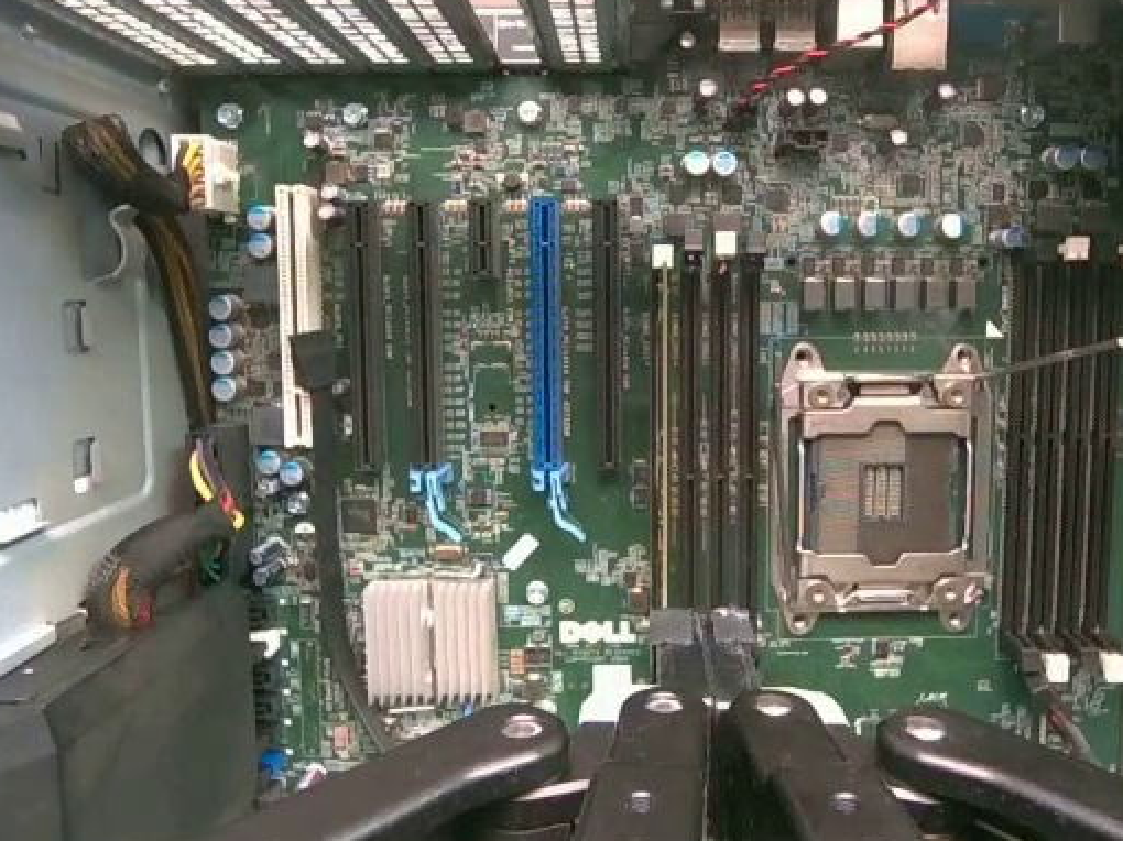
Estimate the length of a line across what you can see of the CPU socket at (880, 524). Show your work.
Real size ≈ 8.4 cm
Endpoints: (879, 609), (883, 372)
Size in the image = √((883 − 879)² + (609 − 372)²) = 237 px
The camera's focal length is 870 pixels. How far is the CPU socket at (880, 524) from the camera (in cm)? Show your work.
Depth = focal length × real size ÷ size in the image = 870 × 8.4 ÷ 237 = 30.8 cm
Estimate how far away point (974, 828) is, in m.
0.10
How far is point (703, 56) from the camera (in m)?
0.29
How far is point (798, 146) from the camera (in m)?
0.28
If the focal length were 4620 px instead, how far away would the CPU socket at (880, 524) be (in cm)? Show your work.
Depth = focal length × real size ÷ size in the image = 4620 × 8.4 ÷ 237 = 163.7 cm
